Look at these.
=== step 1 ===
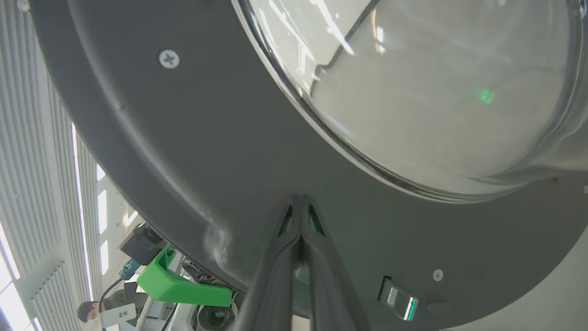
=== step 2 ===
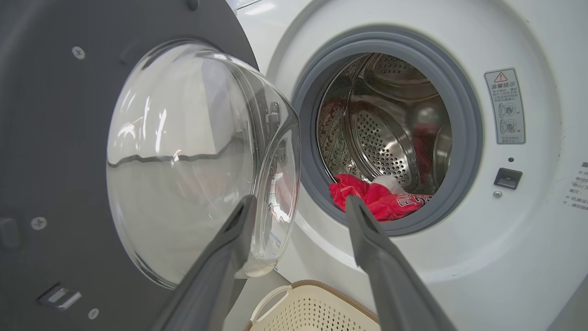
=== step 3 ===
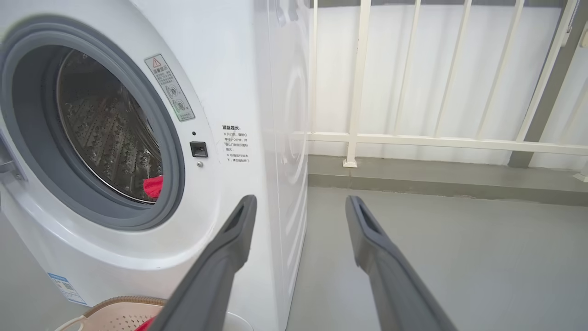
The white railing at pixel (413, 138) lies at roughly 997 millimetres from the camera.
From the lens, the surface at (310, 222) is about 818 millimetres away.
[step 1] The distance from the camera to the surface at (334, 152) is 111 millimetres.
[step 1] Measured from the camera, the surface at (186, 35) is 98 millimetres away.
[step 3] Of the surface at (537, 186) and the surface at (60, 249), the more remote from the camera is the surface at (537, 186).
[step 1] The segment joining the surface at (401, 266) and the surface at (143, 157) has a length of 142 millimetres.
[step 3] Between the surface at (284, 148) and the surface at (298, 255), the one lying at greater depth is the surface at (298, 255).
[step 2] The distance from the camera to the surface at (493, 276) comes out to 263 millimetres.
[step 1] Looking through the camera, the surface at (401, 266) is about 124 millimetres away.
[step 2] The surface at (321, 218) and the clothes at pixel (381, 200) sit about 131 millimetres from each other.
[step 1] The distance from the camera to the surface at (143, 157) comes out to 95 millimetres.
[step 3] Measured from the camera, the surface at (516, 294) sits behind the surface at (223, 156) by 271 millimetres.
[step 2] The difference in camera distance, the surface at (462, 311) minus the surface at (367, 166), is -447 millimetres.
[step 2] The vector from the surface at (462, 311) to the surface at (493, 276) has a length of 80 millimetres.
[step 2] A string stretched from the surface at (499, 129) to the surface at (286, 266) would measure 551 millimetres.
